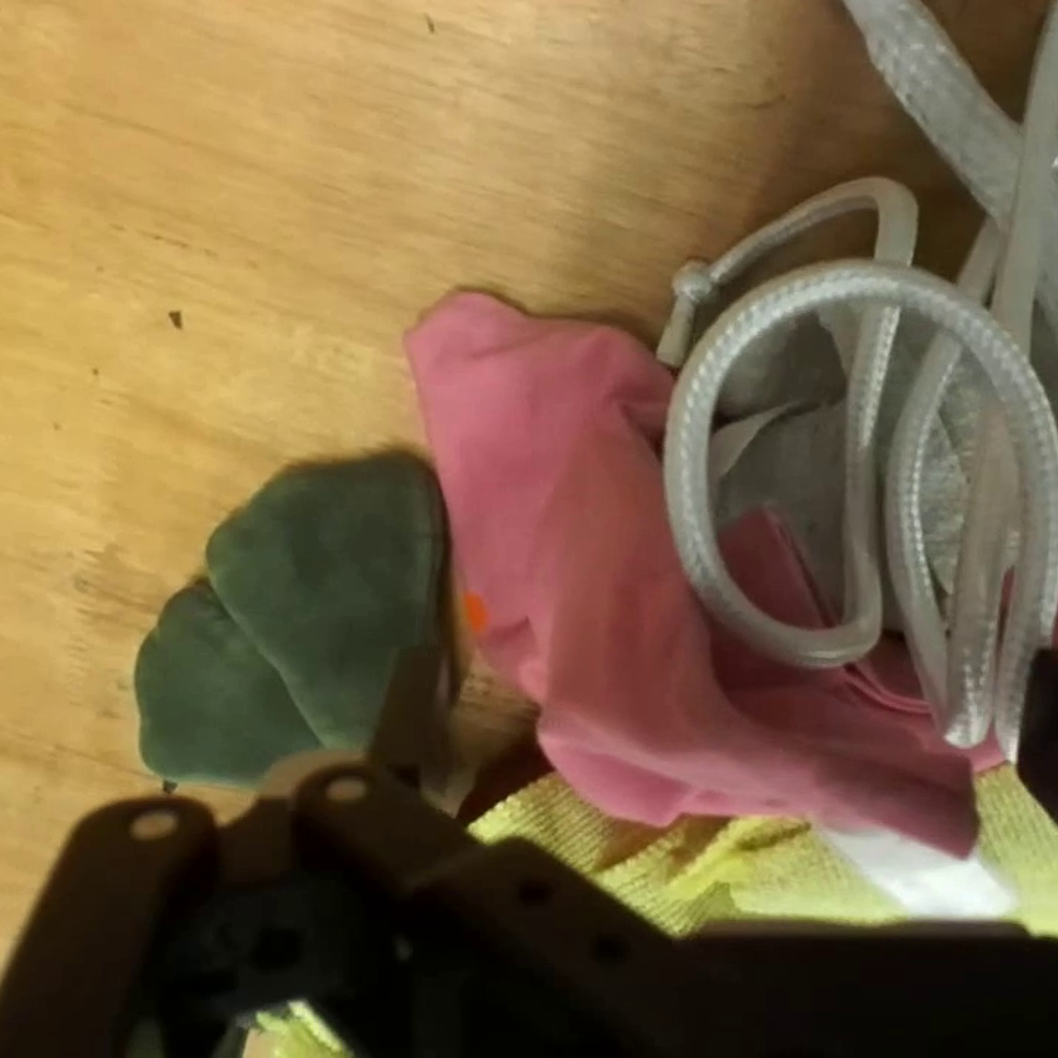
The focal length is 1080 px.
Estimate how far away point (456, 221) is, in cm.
25.6
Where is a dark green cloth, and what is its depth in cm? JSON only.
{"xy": [278, 637], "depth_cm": 28.1}
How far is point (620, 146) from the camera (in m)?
0.245
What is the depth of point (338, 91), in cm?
24.9
